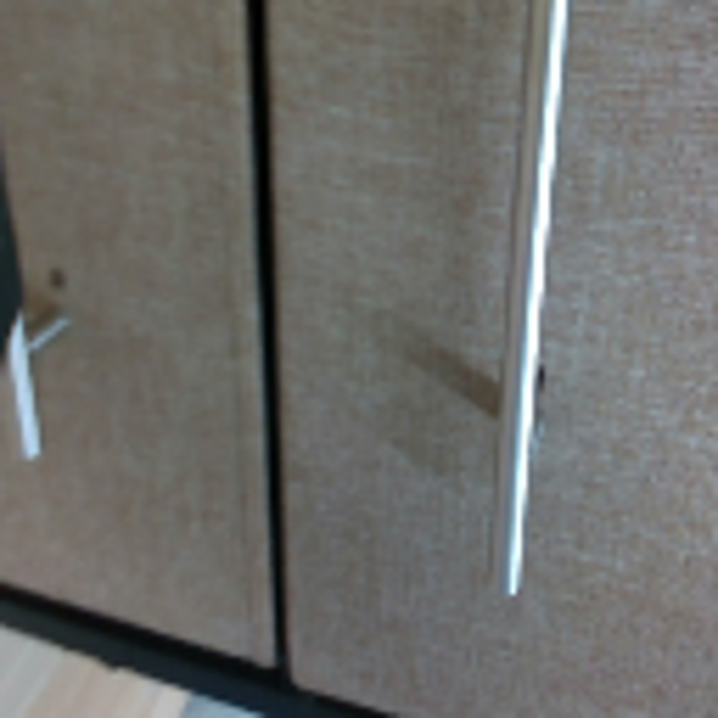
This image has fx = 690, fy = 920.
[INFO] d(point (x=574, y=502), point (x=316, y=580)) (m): 0.122
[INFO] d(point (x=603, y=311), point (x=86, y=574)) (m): 0.277
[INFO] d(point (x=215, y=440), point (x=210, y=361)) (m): 0.029
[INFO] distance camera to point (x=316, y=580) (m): 0.321
